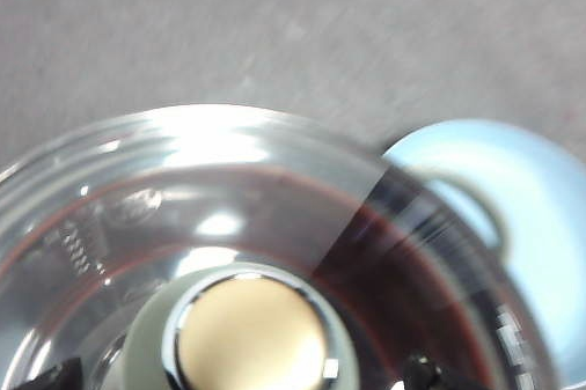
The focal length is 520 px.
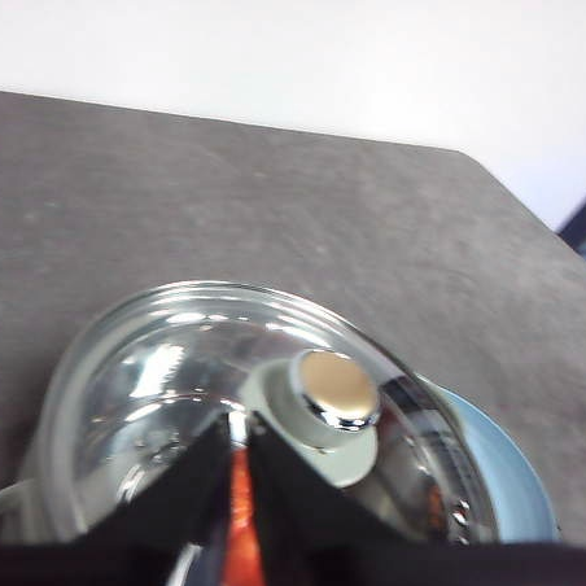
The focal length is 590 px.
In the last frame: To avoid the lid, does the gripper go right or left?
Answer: Right.
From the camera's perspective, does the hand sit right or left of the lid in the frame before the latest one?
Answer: Right.
